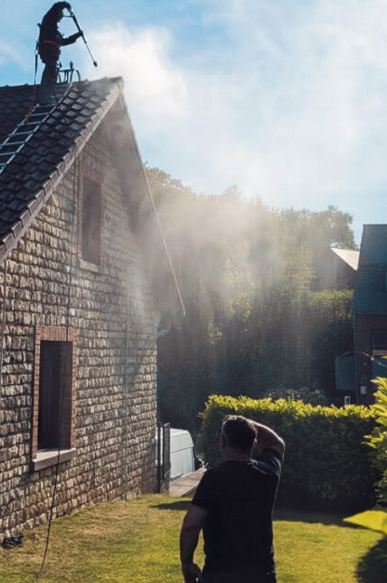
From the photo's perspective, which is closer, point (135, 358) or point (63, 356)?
point (63, 356)

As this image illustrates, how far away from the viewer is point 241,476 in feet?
13.9

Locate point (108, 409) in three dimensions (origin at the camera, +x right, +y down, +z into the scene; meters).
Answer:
(-1.63, 2.26, 13.53)

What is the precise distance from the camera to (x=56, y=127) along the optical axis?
11620 mm

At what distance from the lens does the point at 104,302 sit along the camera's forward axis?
13.4 metres

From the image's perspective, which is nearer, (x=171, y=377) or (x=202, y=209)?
(x=171, y=377)

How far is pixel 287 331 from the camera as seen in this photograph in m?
33.0

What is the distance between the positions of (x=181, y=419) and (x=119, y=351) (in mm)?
17464

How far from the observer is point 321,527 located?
11637mm

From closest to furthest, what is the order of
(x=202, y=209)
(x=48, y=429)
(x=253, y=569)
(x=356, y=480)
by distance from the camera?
(x=253, y=569) < (x=48, y=429) < (x=356, y=480) < (x=202, y=209)

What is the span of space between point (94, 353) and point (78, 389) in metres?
0.96

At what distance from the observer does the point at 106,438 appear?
13.4 m

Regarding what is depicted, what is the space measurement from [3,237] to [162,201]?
104 ft

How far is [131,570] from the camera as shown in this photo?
831cm

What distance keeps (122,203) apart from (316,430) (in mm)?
5983

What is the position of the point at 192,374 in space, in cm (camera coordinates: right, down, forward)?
(-7, 375, 3218)

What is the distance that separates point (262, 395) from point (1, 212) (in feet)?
74.0

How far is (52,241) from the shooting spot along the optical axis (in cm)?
1110

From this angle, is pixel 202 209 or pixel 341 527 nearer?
pixel 341 527

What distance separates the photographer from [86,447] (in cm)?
1235

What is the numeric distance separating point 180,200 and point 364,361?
15572mm

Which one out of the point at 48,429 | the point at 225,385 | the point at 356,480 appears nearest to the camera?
the point at 48,429

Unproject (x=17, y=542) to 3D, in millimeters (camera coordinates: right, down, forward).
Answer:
(-2370, 3374, 9373)
